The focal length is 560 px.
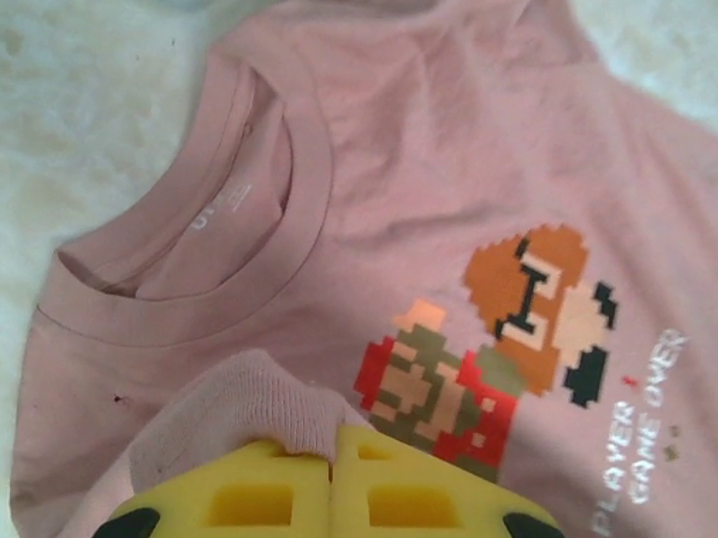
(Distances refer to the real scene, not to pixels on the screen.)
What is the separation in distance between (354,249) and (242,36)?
129 mm

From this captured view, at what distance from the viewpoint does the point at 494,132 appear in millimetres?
366

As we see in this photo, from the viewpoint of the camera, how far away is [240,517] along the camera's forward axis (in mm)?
74

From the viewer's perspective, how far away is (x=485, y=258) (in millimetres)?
344

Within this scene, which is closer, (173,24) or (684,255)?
(173,24)

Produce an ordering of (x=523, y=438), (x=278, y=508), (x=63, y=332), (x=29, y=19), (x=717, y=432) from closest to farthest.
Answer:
(x=278, y=508), (x=63, y=332), (x=29, y=19), (x=523, y=438), (x=717, y=432)

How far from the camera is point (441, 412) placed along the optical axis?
1.033 ft

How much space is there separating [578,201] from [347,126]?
167 mm

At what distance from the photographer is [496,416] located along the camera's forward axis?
1.073ft

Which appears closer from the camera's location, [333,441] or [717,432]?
[333,441]

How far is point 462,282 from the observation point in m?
0.335

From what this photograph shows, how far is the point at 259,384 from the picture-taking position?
0.089 m

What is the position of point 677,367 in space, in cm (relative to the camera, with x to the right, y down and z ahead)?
(21.3, 6.6, 38.5)

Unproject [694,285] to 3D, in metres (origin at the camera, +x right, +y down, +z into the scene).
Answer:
(0.237, 0.011, 0.406)

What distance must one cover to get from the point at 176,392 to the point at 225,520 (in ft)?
0.682

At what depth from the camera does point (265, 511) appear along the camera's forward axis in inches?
2.90

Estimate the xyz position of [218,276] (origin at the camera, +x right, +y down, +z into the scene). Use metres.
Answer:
(-0.071, 0.004, 0.278)

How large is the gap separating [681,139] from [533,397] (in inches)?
9.55

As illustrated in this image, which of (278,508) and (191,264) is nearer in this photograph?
(278,508)

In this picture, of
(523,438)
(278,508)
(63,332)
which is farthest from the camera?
(523,438)

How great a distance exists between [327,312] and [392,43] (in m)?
0.176

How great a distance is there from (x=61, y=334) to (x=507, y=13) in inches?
13.77

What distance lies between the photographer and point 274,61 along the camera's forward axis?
0.968ft
